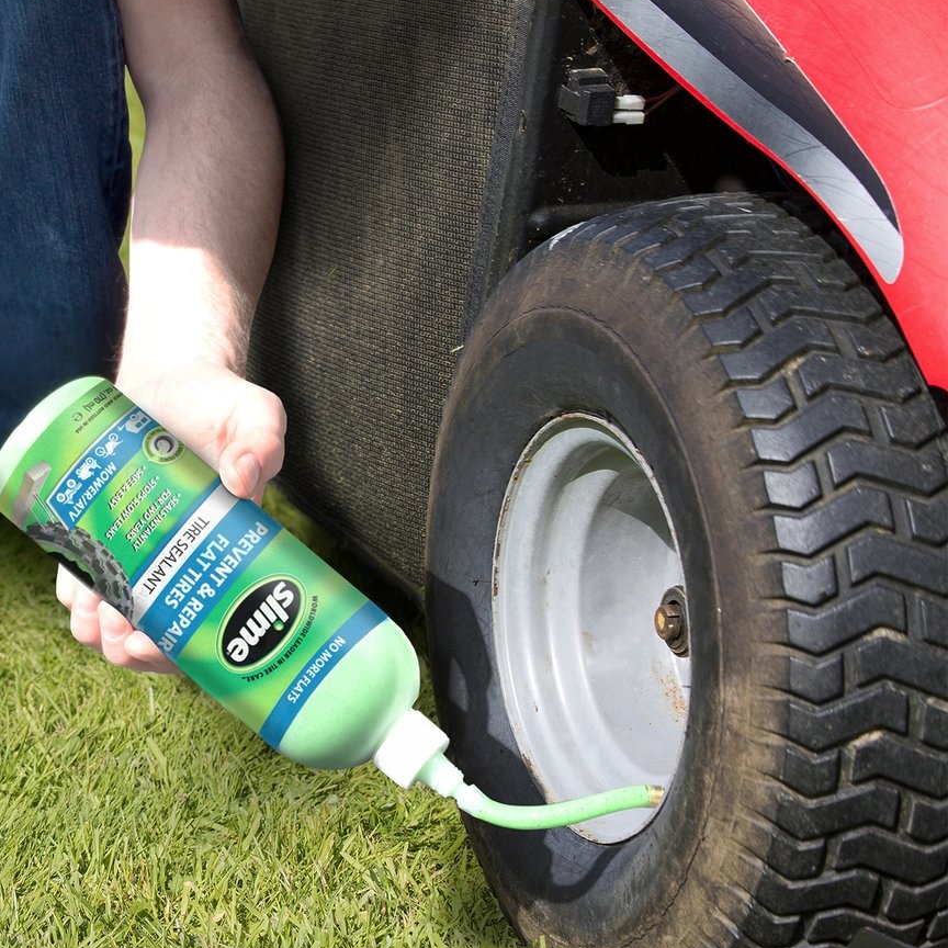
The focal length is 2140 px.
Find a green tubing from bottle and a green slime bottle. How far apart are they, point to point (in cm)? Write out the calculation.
Green tubing from bottle: at (530, 813), depth ≈ 104.3 cm
Green slime bottle: at (236, 598), depth ≈ 104.0 cm
Difference across the image ≈ 17.7 cm
Depth difference = 104.3 - 104.0 = 0.3 cm
Total distance = sqrt(difference across the image^2 + depth difference^2) = sqrt(17.7^2 + 0.3^2) = 17.7 cm
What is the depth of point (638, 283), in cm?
99.9
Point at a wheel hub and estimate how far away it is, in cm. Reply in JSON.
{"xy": [589, 619], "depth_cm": 113.8}
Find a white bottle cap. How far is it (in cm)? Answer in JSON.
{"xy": [417, 754], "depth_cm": 104.0}
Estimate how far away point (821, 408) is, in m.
0.93
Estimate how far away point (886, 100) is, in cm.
94.7
